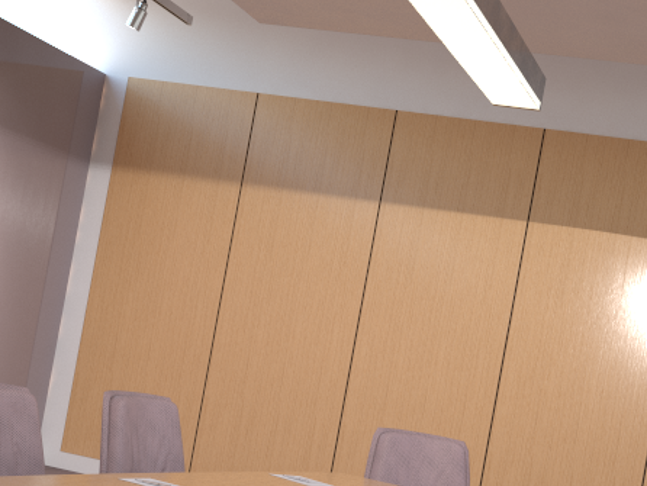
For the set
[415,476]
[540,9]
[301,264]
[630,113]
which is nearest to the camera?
[415,476]

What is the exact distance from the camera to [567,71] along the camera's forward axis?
8.99 meters

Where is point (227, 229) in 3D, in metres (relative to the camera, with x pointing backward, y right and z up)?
(-9.65, -0.71, 0.09)

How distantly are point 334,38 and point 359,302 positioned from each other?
1.96m

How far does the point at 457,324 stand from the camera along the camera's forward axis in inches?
354

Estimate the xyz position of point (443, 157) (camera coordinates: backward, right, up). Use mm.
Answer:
(-9183, 852, 604)

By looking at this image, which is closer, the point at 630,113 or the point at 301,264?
the point at 630,113

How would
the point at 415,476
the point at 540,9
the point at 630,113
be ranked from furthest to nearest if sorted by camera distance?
the point at 630,113
the point at 540,9
the point at 415,476

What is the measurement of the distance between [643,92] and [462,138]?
4.23 ft

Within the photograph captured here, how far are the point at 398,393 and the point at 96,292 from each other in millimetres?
2515

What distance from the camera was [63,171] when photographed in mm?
9750

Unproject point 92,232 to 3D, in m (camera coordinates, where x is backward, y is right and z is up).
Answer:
(-10.01, -1.77, 0.07)

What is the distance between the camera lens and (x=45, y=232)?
31.6 feet

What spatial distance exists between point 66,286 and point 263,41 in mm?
2399

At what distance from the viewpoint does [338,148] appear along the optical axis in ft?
31.0

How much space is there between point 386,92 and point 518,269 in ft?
5.34

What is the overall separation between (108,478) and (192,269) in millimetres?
5676

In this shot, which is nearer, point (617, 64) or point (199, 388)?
point (617, 64)

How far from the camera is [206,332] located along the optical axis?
9586mm

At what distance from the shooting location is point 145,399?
530cm

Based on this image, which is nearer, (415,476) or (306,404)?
(415,476)

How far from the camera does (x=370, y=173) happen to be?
9339 millimetres

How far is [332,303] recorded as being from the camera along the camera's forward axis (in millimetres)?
9301
